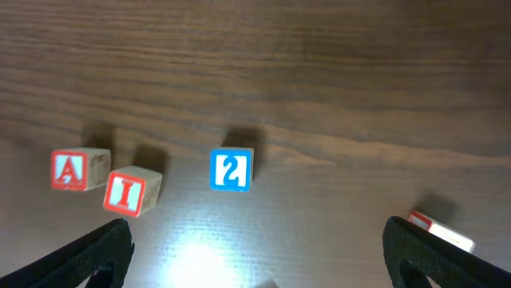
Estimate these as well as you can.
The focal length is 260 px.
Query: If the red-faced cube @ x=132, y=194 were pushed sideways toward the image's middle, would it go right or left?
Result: right
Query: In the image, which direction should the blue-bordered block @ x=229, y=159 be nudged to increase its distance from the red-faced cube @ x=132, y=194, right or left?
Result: right
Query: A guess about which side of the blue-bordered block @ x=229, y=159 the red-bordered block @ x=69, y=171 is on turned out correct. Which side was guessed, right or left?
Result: left
